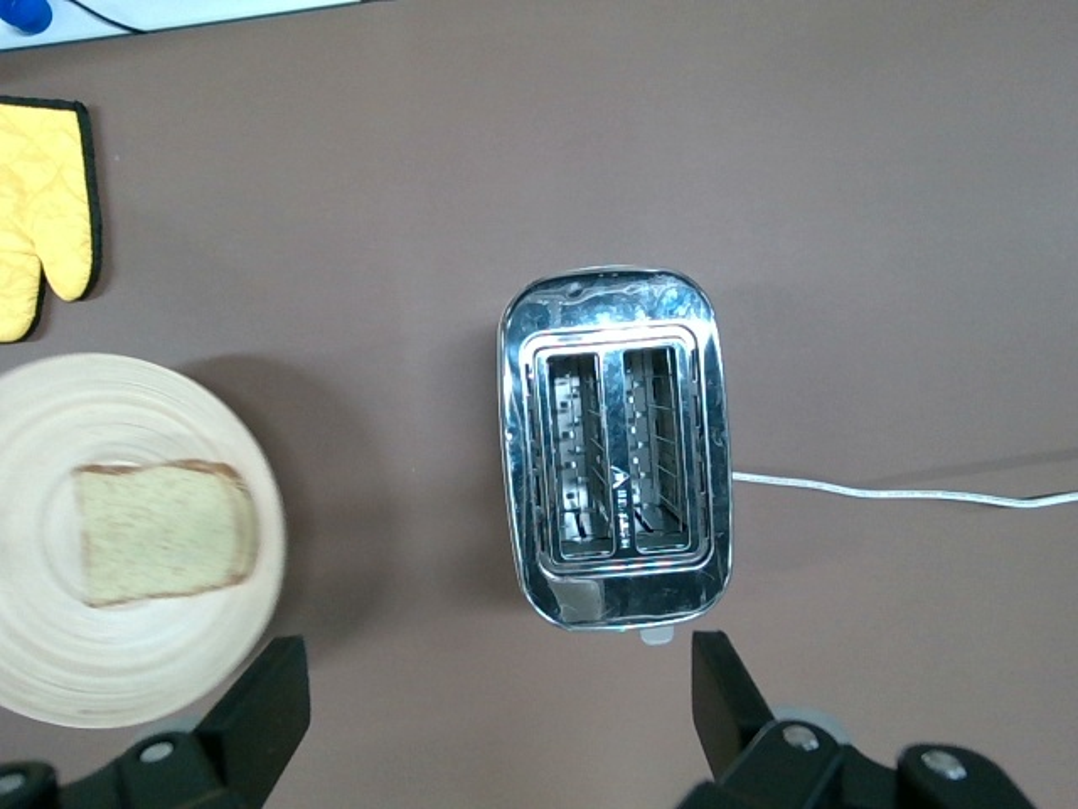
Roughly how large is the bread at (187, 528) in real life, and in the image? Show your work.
Actual size: about 15.0 cm
Edges: (84, 536), (255, 524)
Apparent size = sqrt((255 - 84)^2 + (536 - 524)^2) = 171 px
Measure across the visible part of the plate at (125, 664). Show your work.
Actual size: about 31.4 cm
Edges: (142, 361), (142, 722)
Apparent size = 722 - 361 = 361 px
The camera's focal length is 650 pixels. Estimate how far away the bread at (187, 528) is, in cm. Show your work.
Distance from the camera = focal length * actual size / apparent size = 650 * 15.0 / 171 = 57.0 cm
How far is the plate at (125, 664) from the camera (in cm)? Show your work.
Distance from the camera = focal length * actual size / apparent size = 650 * 31.4 / 361 = 56.5 cm
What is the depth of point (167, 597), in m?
0.591
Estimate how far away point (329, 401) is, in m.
0.620
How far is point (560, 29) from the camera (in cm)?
61.0
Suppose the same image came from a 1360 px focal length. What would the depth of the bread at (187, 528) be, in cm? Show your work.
Distance from the camera = focal length * actual size / apparent size = 1360 * 15.0 / 171 = 119.3 cm
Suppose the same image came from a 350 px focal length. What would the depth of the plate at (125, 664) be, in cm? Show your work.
Distance from the camera = focal length * actual size / apparent size = 350 * 31.4 / 361 = 30.4 cm
